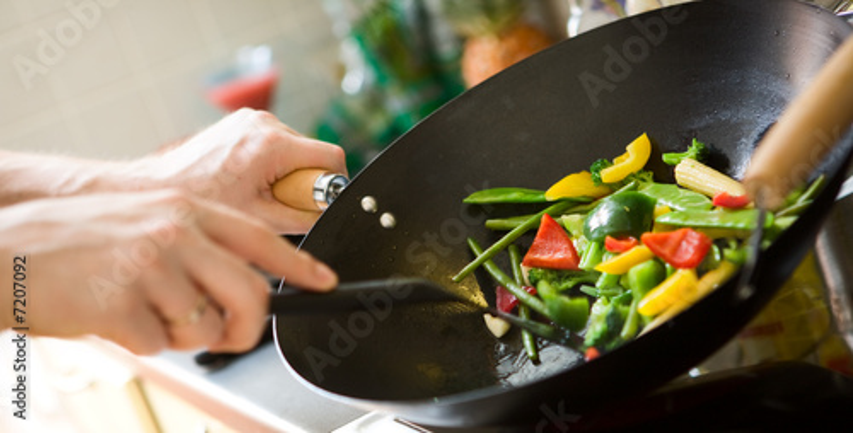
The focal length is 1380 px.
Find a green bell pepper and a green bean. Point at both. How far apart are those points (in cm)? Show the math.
Green bell pepper: pixel (620, 215), depth ≈ 82.9 cm
Green bean: pixel (512, 237), depth ≈ 89.2 cm
Gap across the image ≈ 6.2 cm
Depth gap = 89.2 - 82.9 = 6.3 cm
Distance = sqrt(gap across the image^2 + depth gap^2) = sqrt(6.2^2 + 6.3^2) = 8.8 cm
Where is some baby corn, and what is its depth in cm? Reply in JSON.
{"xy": [705, 179], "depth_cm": 83.0}
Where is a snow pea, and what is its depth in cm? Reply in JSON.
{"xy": [715, 219], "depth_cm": 79.1}
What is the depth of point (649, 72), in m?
0.89
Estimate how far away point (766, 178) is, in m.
0.64
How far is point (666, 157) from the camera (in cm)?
87.5
